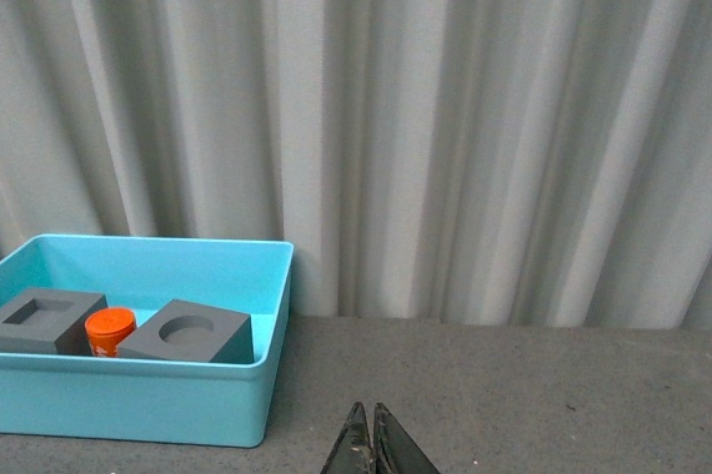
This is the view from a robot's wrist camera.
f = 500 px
the orange cylinder left or right of hand = Left.
the orange cylinder distance along gripper axis = 12 inches.
